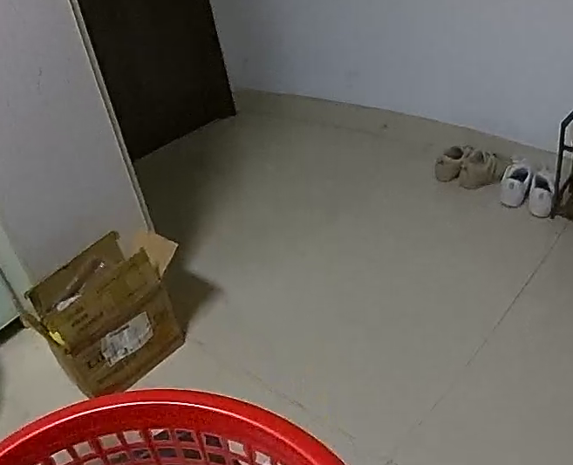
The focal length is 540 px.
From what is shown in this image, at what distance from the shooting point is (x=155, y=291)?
110.6 centimetres

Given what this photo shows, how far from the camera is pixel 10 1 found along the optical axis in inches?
33.75

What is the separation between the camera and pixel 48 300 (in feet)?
3.496

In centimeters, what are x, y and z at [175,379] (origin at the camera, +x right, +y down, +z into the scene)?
(-24.0, 31.4, 111.7)

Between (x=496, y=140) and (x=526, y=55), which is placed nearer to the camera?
(x=526, y=55)

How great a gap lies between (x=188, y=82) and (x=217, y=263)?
1130 millimetres

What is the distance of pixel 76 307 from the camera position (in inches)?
39.37

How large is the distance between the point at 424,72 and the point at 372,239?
733 millimetres

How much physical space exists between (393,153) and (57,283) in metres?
1.245

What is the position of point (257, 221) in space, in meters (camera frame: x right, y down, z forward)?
(-0.085, -0.034, 1.608)

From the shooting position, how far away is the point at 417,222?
4.893 ft

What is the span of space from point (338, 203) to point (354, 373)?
68.5cm

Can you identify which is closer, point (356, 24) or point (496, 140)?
point (496, 140)

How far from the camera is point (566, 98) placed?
1.479 metres

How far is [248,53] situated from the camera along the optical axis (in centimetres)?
229.9

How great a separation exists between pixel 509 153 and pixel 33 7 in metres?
1.468

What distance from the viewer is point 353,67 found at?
1.999 metres

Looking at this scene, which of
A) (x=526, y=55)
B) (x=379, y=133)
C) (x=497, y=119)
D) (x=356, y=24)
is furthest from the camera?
(x=379, y=133)

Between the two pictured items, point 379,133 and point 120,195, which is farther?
point 379,133

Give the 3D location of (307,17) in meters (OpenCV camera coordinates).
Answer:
(0.094, -0.853, 1.993)

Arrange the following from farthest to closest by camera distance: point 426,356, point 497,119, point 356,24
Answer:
1. point 356,24
2. point 497,119
3. point 426,356

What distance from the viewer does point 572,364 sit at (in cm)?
99.5

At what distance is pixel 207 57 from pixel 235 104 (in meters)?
0.287
